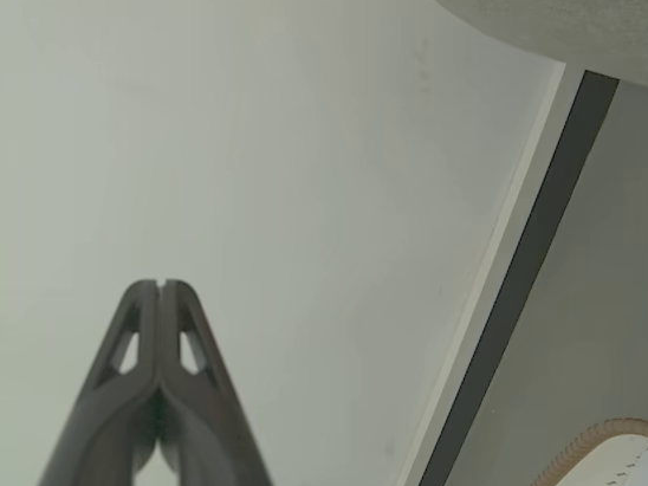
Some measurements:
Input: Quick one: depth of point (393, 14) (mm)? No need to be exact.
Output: 561
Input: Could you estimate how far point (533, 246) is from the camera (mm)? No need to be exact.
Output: 715
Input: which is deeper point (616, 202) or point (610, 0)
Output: point (616, 202)
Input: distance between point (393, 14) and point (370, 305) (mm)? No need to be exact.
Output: 309
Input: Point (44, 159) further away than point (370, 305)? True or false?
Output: False.
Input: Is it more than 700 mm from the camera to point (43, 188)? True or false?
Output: False.
